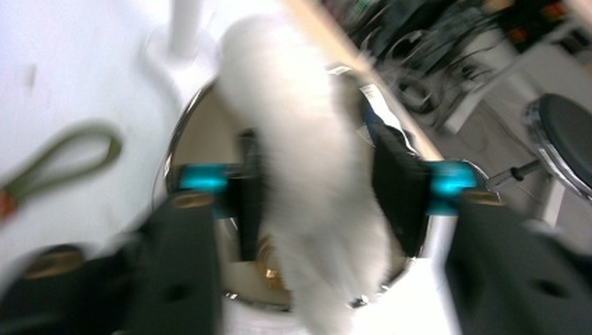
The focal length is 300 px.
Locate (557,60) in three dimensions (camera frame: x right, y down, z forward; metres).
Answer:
(1.132, -0.459, 1.301)

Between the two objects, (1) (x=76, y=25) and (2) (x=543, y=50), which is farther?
(2) (x=543, y=50)

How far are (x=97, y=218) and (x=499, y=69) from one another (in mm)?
2213

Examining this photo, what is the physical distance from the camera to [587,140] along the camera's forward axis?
0.753 metres

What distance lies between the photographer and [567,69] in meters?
1.302

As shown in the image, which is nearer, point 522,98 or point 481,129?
point 481,129

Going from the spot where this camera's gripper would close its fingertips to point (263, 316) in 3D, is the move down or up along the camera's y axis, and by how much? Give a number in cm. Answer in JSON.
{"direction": "down", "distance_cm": 8.2}

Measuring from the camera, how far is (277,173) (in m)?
0.104

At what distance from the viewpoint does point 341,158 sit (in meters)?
0.106

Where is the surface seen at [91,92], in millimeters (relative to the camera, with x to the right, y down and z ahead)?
(-145, -53, 214)

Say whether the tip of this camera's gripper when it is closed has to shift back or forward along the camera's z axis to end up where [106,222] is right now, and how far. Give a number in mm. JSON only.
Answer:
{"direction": "forward", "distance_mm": 70}

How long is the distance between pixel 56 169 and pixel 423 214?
0.683ft

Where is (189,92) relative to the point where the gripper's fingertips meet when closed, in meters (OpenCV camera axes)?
(-0.089, -0.063, 0.117)

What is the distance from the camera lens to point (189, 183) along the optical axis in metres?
0.084

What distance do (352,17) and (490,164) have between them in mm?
984

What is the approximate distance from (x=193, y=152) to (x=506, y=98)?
213.0cm

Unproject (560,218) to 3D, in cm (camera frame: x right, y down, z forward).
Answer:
(127.9, 24.8, 145.4)

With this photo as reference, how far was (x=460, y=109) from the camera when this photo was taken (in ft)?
4.706

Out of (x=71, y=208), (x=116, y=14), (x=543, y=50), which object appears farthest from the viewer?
(x=543, y=50)

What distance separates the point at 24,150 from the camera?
183 millimetres

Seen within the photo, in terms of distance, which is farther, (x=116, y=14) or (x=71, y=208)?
(x=116, y=14)

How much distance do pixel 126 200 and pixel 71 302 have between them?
6.24 inches

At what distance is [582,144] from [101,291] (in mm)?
1008

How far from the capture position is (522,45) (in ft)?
6.765

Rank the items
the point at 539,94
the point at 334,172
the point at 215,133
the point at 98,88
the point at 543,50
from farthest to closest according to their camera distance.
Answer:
the point at 539,94 → the point at 543,50 → the point at 98,88 → the point at 215,133 → the point at 334,172

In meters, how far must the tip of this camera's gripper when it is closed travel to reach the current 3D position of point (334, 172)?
0.009

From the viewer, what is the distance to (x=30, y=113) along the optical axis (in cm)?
19.3
